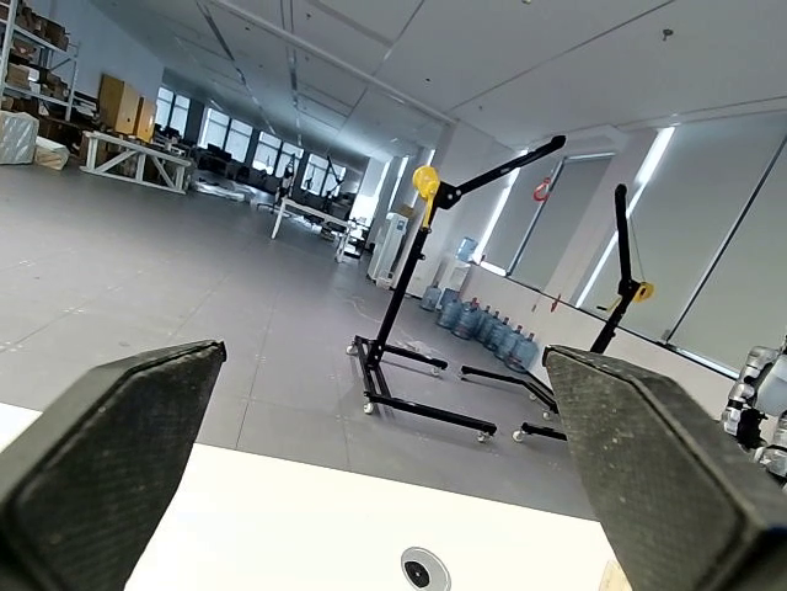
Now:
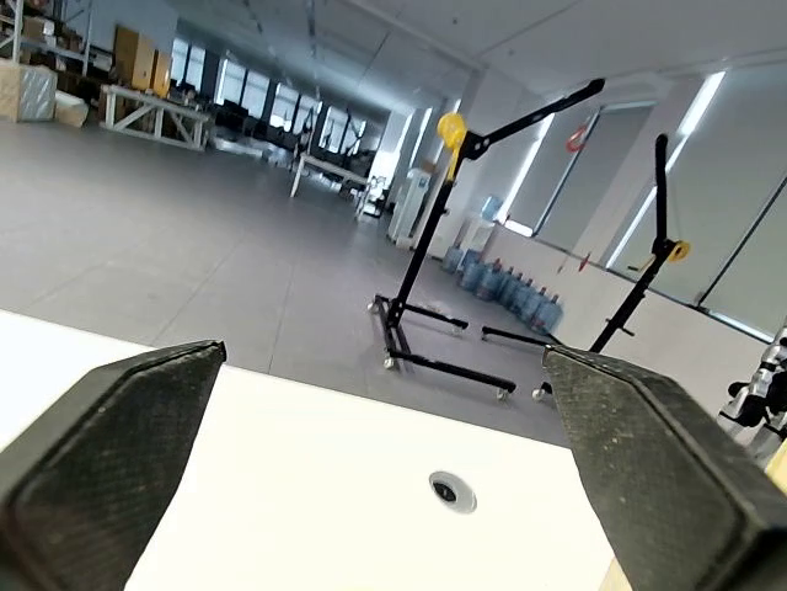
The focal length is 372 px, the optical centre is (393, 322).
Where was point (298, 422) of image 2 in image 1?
[265, 504]
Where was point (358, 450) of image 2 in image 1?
[328, 531]
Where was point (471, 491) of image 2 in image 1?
[445, 571]
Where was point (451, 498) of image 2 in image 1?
[424, 581]
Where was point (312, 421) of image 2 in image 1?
[281, 501]
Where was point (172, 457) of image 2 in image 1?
on the gripper
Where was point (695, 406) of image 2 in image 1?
on the gripper
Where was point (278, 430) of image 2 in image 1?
[244, 515]
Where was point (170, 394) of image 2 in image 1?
on the gripper
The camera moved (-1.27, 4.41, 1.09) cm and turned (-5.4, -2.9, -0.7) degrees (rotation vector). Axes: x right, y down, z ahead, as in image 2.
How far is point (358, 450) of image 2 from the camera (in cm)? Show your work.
In image 1: (328, 531)
Lens distortion: small
Without the rotation = (328, 531) rotated by (5.4, 2.9, 0.7) degrees = (348, 485)
Parallax in y = 485 - 450 = 35 px
Pixels from centre = 485 - 322 = 163 px
Depth = (focal length * move down - pixels from centre * move ahead) / parallax = (372 * 4.41 - 163 * 1.09) / 35 = (1640.52 - 177.67) / 35 = 1462.85 / 35 = 41.8 cm
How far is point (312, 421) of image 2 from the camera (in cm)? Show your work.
In image 1: (281, 501)
Lens distortion: small
Without the rotation = (281, 501) rotated by (5.4, 2.9, 0.7) degrees = (303, 456)
Parallax in y = 456 - 421 = 35 px
Pixels from centre = 456 - 322 = 134 px
Depth = (focal length * move down - pixels from centre * move ahead) / parallax = (372 * 4.41 - 134 * 1.09) / 35 = (1640.52 - 146.06) / 35 = 1494.46 / 35 = 42.7 cm
